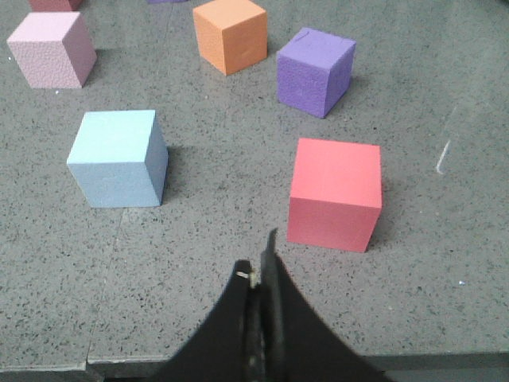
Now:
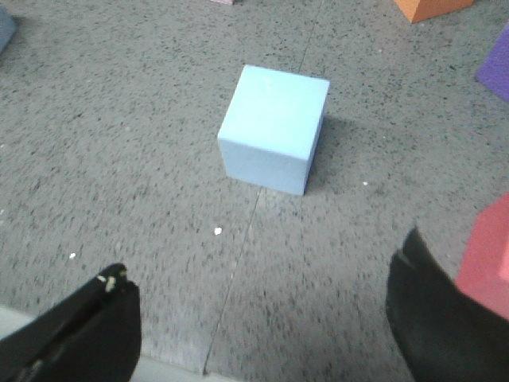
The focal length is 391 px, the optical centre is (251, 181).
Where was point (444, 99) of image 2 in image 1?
[258, 118]
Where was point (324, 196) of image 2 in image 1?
[178, 201]
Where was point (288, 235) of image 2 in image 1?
[151, 236]
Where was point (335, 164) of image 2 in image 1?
[184, 177]
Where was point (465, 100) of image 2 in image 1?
[273, 116]
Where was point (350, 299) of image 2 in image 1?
[209, 267]
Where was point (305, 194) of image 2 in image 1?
[162, 203]
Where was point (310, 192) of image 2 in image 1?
[166, 201]
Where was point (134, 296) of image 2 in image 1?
on the gripper
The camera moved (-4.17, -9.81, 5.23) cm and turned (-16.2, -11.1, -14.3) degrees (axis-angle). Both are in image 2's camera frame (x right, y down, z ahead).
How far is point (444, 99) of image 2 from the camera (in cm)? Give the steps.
In image 1: (258, 118)
Lens distortion: small
Without the rotation = (258, 118) rotated by (16.2, 11.1, 14.3) degrees = (371, 7)
Disparity in y = 7 - 99 = -92 px
Pixels from centre = 7 - 181 = -174 px
Depth = (focal length * move down - pixels from centre * move ahead) / disparity = (391 * (-9.81) - (-174) * 5.23) / (-92) = (-3835.71 - (-910.02)) / (-92) = -2925.69 / (-92) = 31.8 cm
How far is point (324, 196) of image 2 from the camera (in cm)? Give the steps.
In image 1: (178, 201)
Lens distortion: small
Without the rotation = (178, 201) rotated by (16.2, 11.1, 14.3) degrees = (265, 81)
Disparity in y = 81 - 196 = -115 px
Pixels from centre = 81 - 181 = -100 px
Depth = (focal length * move down - pixels from centre * move ahead) / disparity = (391 * (-9.81) - (-100) * 5.23) / (-115) = (-3835.71 - (-523)) / (-115) = -3312.71 / (-115) = 28.8 cm
